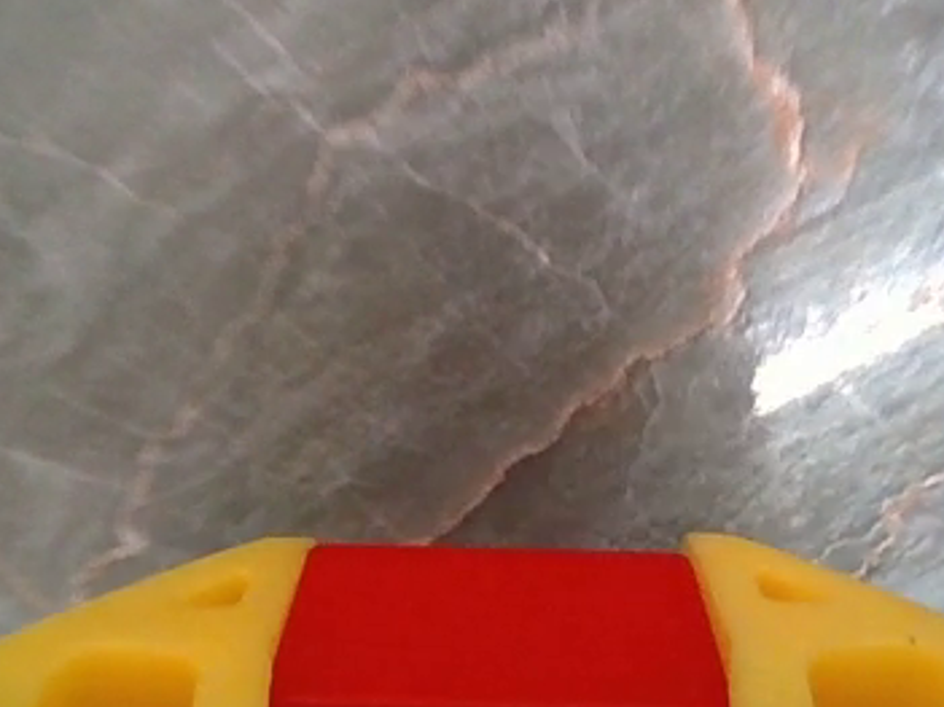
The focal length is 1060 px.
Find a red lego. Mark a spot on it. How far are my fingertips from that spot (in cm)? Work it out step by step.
Where the fingertips would meet: pixel (495, 598), depth: about 9.4 cm
Red lego: pixel (474, 700), depth: about 6.4 cm
Ahead = object depth - fingertip depth = 6.4 - 9.4 = -3.0 cm
Right of the fingertips: about -0.2 cm
Down from the fingertips: about -0.5 cm
Distance = sqrt(ahead^2 + right^2 + down^2) = sqrt((-3.0)^2 + (-0.2)^2 + (-0.5)^2) = 3.0 cm
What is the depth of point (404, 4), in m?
0.102
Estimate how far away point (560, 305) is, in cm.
10.7
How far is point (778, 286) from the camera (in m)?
0.107
